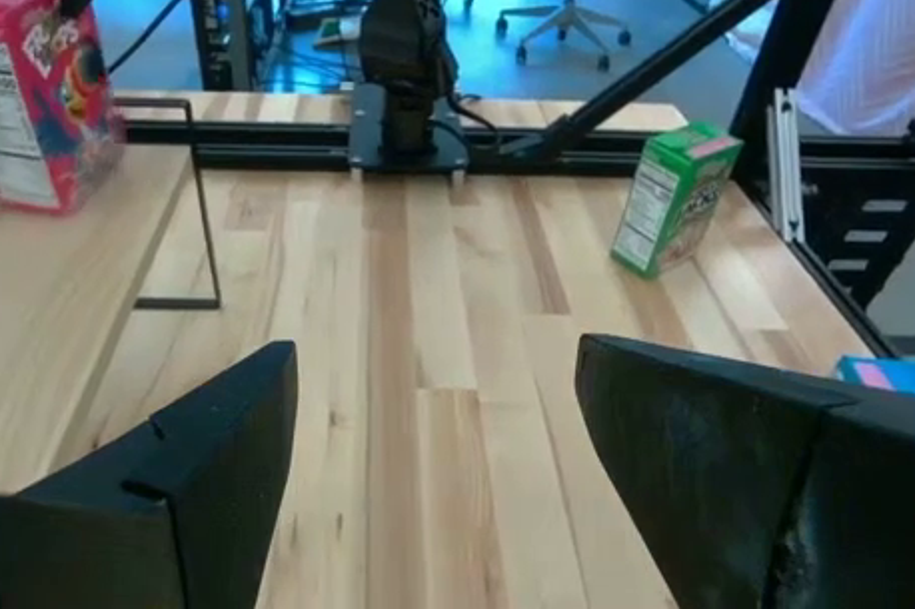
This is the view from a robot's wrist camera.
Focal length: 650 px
Euclidean the green cereal box near 686,158–the blue box near 870,368:
22.2 centimeters
the green cereal box near 686,158 maximum length:
13.6 centimeters
more distant of the blue box near 870,368 / the green cereal box near 686,158:
The green cereal box
